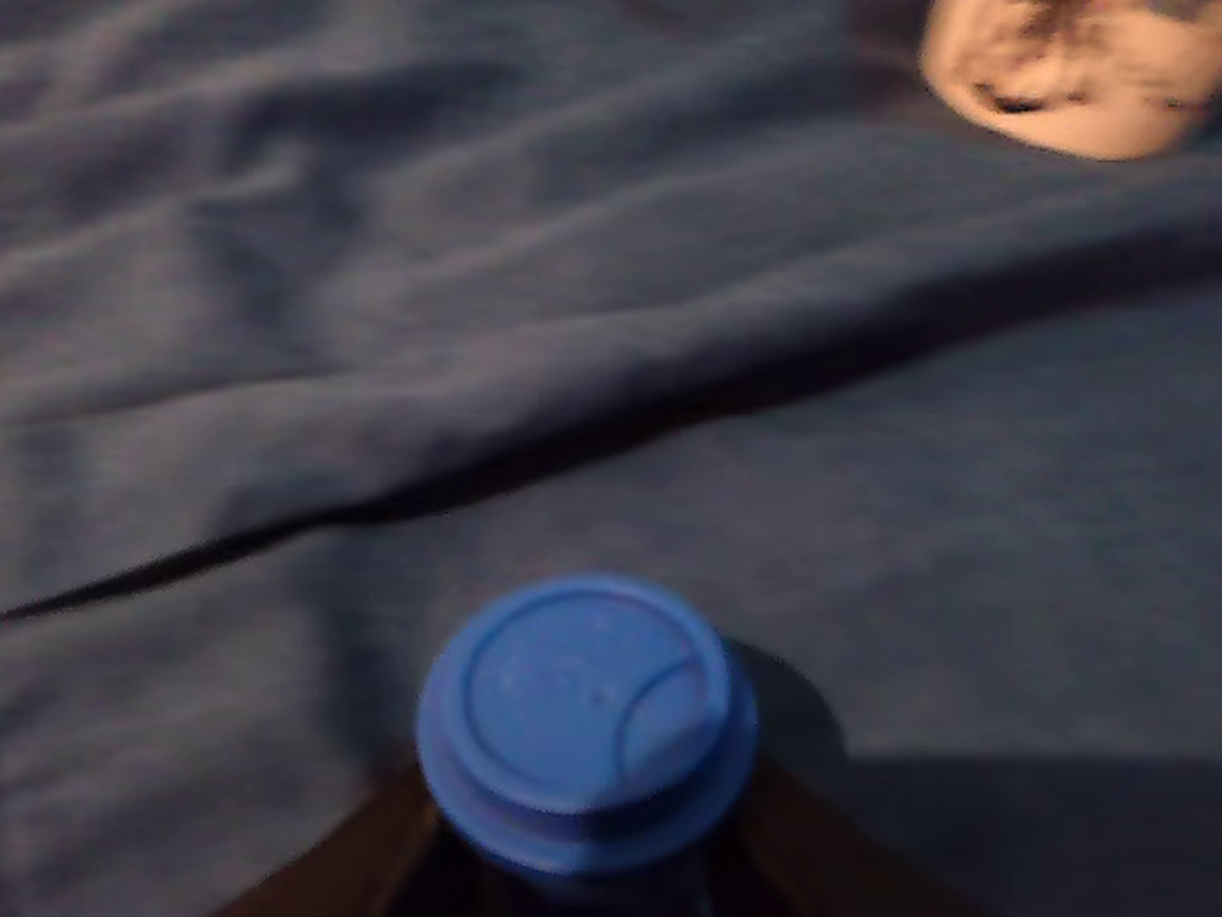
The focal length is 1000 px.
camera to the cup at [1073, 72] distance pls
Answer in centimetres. 23.4 cm
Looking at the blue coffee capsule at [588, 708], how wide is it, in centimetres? 3.2 cm
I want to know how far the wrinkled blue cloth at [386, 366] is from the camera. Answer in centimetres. 16.7 cm
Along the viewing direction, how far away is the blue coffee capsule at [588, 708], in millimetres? 99 mm
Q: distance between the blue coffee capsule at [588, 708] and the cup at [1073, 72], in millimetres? 218 mm
